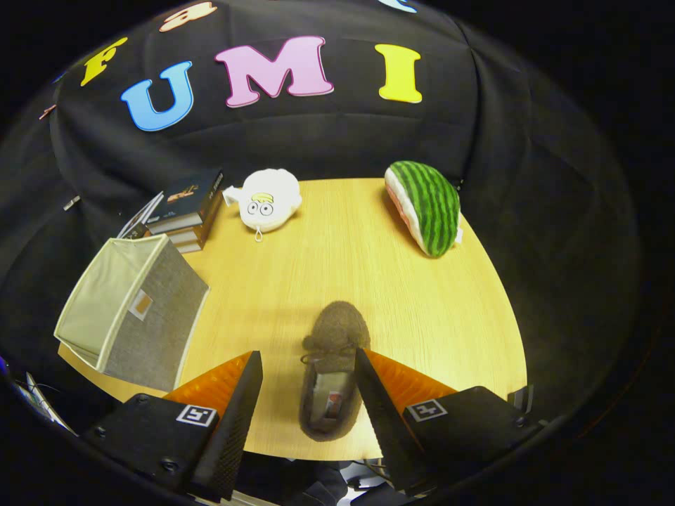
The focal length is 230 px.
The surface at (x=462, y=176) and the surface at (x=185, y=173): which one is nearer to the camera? The surface at (x=185, y=173)
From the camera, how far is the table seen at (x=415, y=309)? 37.2 cm
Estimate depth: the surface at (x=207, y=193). 49.9 cm
